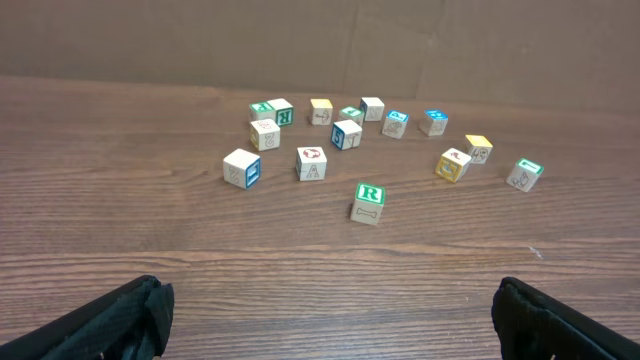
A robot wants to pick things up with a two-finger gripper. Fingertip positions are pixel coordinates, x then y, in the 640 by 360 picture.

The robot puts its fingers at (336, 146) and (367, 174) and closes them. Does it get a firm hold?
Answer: No

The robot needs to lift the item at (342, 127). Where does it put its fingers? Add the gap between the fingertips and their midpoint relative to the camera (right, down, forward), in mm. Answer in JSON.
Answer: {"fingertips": [[323, 136], [365, 144]], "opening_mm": 61, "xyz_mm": [33, -58, 466]}

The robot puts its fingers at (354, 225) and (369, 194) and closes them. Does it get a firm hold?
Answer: Yes

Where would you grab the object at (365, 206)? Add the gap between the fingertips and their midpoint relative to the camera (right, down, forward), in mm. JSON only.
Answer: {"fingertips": [[342, 204], [389, 215]], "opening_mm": 52, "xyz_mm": [48, 31, 354]}

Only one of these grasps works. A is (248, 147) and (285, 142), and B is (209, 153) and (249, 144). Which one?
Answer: A

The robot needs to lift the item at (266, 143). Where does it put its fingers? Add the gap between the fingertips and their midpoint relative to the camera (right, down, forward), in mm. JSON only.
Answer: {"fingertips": [[246, 144], [282, 137]], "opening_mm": 53, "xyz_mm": [-76, -54, 440]}

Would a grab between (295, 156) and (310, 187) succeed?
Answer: Yes

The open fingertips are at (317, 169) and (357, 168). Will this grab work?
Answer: No

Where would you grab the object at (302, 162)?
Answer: [[288, 170], [330, 169]]

